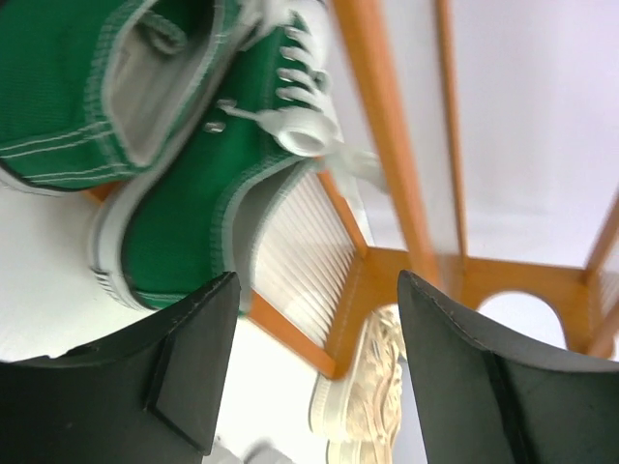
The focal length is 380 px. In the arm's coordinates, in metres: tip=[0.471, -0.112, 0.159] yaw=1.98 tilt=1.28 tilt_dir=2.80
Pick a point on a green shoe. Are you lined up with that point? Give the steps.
Green shoe: pixel (186, 222)
Where the gripper would land if lowered vertically: (91, 259)
Error right in the picture ≈ -0.004 m
Error up in the picture ≈ 0.023 m
Picture right, in the arm's axes = (cos(yaw), sin(yaw)) = (cos(1.98), sin(1.98)) = (-0.398, 0.917)
Picture up, in the arm's axes = (-sin(yaw), cos(yaw)) = (-0.917, -0.398)
Move = error right × picture right + error up × picture up = -0.004 × (-0.398, 0.917) + 0.023 × (-0.917, -0.398) = (-0.019, -0.013) m
Goal = tip + move = (0.471, -0.112) + (-0.019, -0.013) = (0.452, -0.125) m
Distance to move = √((-0.019)² + (-0.013)²) = 0.023 m
Lined up (within 0.02 m)? 0.023 ≥ 0.02, so no
